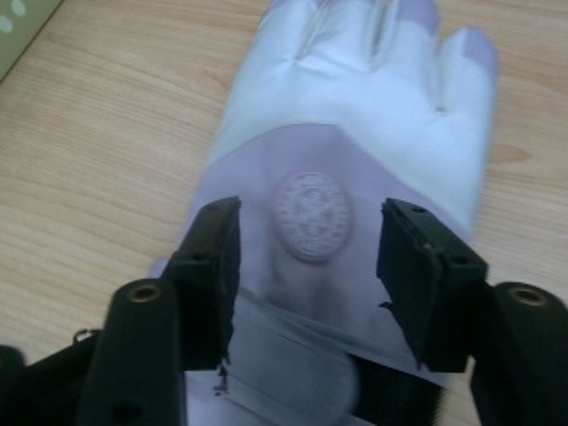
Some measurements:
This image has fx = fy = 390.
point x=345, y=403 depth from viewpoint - 0.101 m
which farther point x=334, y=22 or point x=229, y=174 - Point x=334, y=22
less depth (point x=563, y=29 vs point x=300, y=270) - Point x=300, y=270
